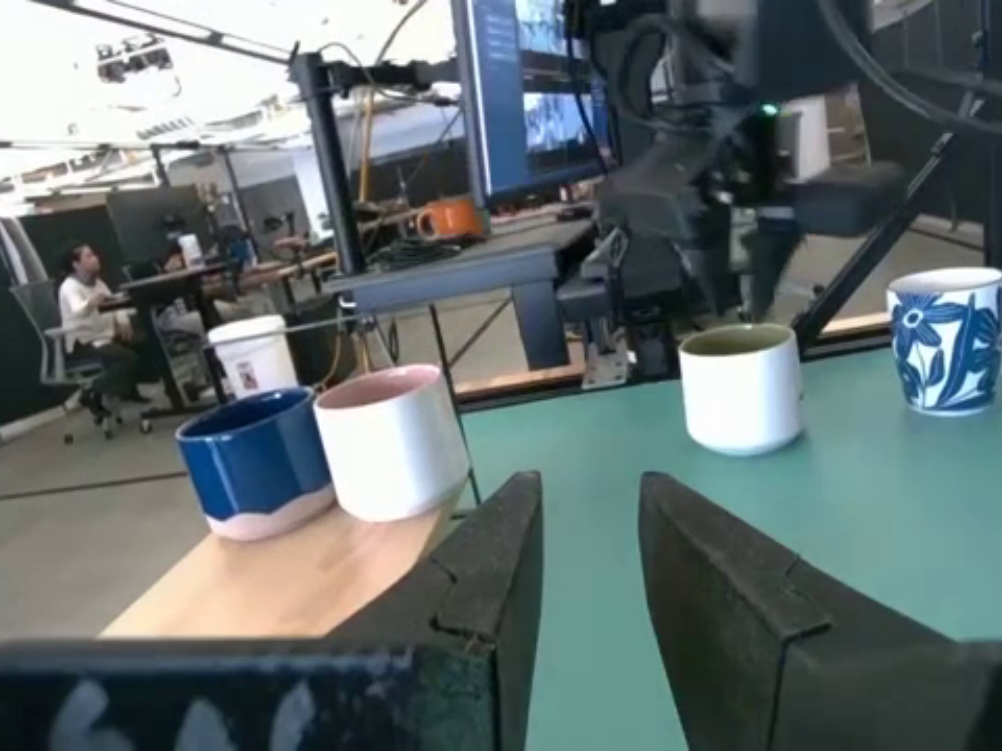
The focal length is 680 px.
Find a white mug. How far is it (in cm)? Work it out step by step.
Location: (740, 428)
Opposite edges: (683, 396), (799, 385)
Size in the image = √((799 − 683)² + (396 − 385)²) = 117 px
Physical size ≈ 9.4 cm
Depth = focal length × physical size / size in the image = 680 × 9.4 / 117 = 54.6 cm
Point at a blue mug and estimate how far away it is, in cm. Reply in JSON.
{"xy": [253, 449], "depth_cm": 48.4}
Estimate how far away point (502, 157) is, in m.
1.022
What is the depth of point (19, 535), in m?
3.228
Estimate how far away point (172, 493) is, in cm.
332.6
